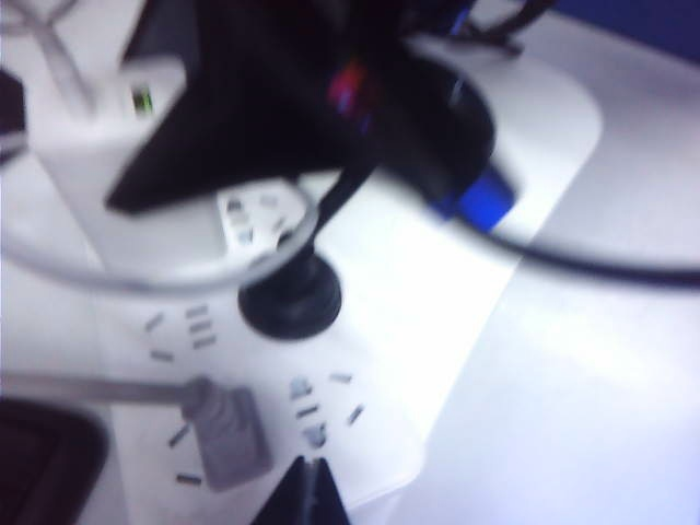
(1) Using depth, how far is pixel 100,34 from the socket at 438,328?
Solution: About 27.2 cm.
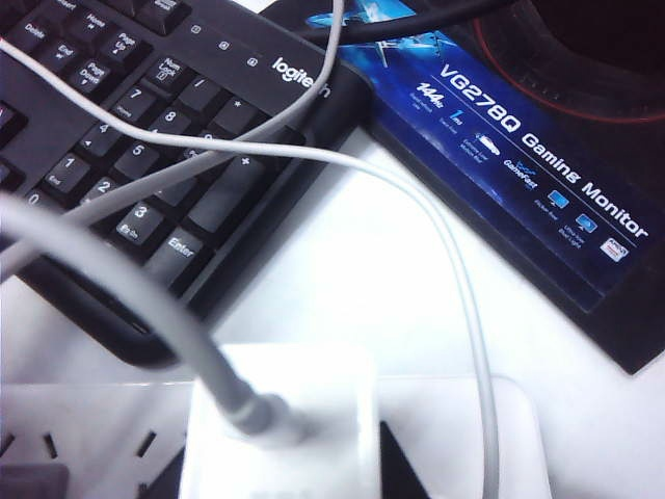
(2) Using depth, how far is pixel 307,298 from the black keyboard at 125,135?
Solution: About 9.8 cm.
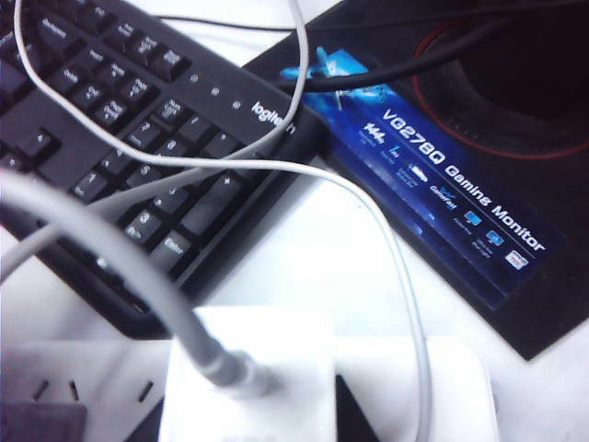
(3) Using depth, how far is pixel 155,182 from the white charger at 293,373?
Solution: About 15.6 cm.
